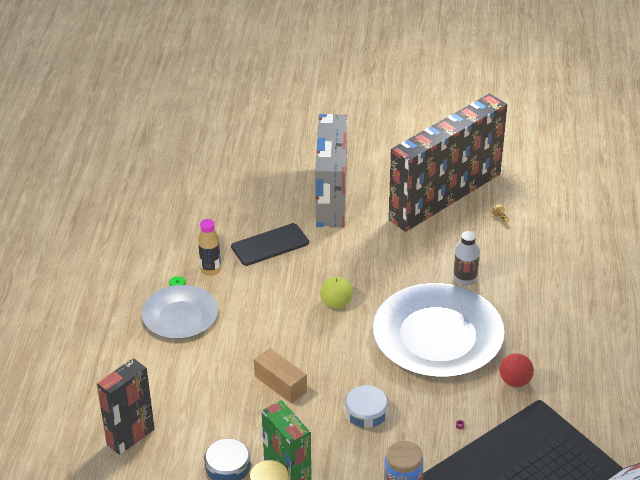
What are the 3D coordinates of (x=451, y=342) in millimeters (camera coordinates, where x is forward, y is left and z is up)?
(2836, -266, -207)

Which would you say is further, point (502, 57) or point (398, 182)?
point (502, 57)

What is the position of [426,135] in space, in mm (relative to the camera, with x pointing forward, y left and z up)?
(3027, -230, 226)

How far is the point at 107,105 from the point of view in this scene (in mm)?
3461

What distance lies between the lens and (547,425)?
104.69 inches

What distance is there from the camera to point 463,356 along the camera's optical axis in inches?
110.45

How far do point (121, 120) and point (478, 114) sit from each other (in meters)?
0.895

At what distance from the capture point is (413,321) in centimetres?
288.2

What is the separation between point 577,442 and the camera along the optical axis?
2.627 m

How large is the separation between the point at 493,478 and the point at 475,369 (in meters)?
0.266

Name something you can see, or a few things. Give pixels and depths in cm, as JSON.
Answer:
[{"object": "jar", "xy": [403, 462], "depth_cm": 242.4}, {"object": "box", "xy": [331, 170], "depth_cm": 300.7}]

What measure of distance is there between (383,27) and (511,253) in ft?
3.049

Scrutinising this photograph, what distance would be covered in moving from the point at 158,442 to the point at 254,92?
1.141 metres

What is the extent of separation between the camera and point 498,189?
126.22 inches

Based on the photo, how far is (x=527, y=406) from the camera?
8.850 feet

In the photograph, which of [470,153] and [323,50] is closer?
[470,153]

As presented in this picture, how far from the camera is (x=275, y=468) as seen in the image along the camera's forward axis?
246.1 centimetres

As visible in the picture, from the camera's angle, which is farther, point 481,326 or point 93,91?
point 93,91
